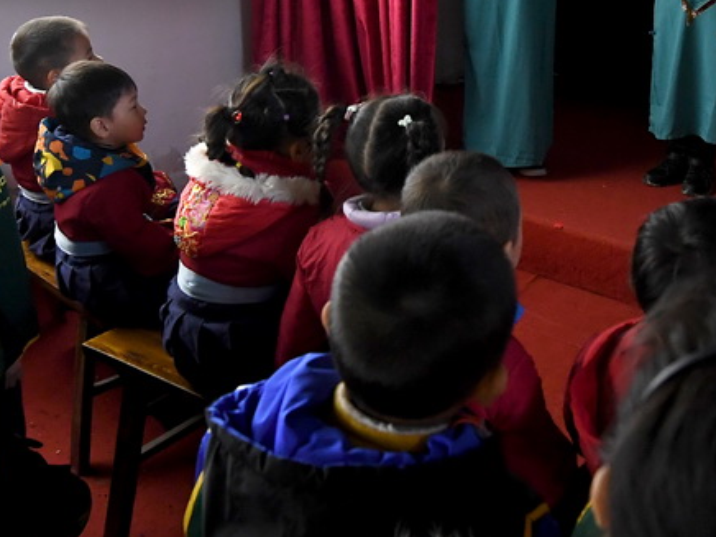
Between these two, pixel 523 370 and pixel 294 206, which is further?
pixel 294 206

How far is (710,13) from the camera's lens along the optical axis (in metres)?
2.80

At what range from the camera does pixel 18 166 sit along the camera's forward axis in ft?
8.15

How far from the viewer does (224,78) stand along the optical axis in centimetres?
340

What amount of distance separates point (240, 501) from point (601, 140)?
2.86m

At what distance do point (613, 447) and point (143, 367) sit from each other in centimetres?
138

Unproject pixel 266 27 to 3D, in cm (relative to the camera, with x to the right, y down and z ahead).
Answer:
(-31, -85, 327)

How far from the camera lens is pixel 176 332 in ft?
5.73

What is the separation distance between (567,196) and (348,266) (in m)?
2.17

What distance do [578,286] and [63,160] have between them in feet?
4.97

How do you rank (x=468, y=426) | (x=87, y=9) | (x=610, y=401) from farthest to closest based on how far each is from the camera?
1. (x=87, y=9)
2. (x=610, y=401)
3. (x=468, y=426)

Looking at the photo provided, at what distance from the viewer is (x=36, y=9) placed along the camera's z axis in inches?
110

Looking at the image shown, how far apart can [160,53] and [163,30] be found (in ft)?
0.25

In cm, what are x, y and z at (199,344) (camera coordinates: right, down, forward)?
(-28, 13, 170)

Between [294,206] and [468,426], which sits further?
[294,206]

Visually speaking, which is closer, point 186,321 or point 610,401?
point 610,401

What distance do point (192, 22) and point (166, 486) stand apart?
1774 mm

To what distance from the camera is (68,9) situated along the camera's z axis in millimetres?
2871

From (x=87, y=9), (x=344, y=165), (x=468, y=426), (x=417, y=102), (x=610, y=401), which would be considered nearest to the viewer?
(x=468, y=426)

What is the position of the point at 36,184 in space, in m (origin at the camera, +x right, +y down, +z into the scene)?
(-0.80, -0.21, 2.41)

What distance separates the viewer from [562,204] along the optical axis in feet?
9.58

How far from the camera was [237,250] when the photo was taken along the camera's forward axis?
1.72 meters

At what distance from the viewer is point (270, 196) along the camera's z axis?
1.70 meters
